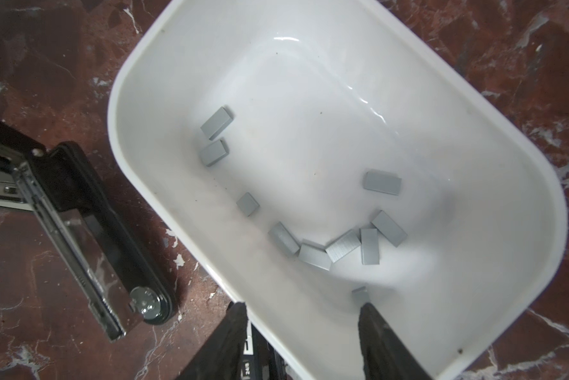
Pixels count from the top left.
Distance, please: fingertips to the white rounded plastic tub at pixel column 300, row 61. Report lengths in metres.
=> From the fingertips, the distance to the white rounded plastic tub at pixel column 300, row 61 comes to 0.175 metres.
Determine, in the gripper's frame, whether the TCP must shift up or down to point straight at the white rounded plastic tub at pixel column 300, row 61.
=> For pointing at the white rounded plastic tub at pixel column 300, row 61, the required vertical shift in gripper coordinates is up.
